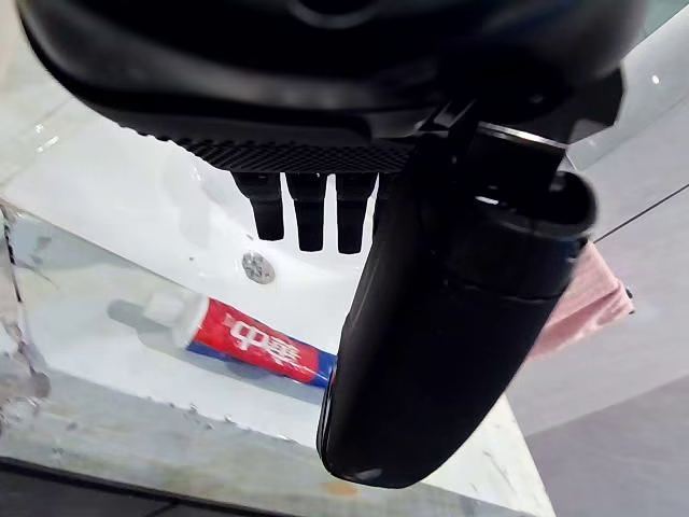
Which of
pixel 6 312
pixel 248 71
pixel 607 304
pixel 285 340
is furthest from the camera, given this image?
pixel 607 304

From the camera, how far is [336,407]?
0.075m

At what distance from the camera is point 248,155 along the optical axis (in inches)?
2.82

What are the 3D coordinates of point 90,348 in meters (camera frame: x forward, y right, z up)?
(0.178, -0.147, -0.042)

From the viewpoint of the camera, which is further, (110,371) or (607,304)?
(607,304)

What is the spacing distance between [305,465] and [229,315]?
0.135 meters

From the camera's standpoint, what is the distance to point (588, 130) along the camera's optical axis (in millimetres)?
54

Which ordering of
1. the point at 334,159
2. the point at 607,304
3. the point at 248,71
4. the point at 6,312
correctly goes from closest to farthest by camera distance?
the point at 248,71, the point at 334,159, the point at 6,312, the point at 607,304

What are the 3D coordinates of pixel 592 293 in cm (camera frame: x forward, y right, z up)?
(75.4, 53.3, -5.2)

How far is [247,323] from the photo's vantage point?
232mm

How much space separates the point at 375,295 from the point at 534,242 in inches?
1.08

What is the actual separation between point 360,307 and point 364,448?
0.035m

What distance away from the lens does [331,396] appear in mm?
81

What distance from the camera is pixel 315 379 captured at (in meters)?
0.247

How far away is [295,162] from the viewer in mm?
76

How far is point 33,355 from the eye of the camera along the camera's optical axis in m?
0.161

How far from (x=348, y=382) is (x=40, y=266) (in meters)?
0.215

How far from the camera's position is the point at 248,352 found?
22.3cm

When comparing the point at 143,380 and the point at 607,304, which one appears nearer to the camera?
the point at 143,380

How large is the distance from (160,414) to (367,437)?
17.9 cm

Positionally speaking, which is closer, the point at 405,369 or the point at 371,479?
the point at 405,369

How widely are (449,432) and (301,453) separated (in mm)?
210

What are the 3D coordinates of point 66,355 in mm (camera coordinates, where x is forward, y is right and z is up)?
(169, -153, -44)
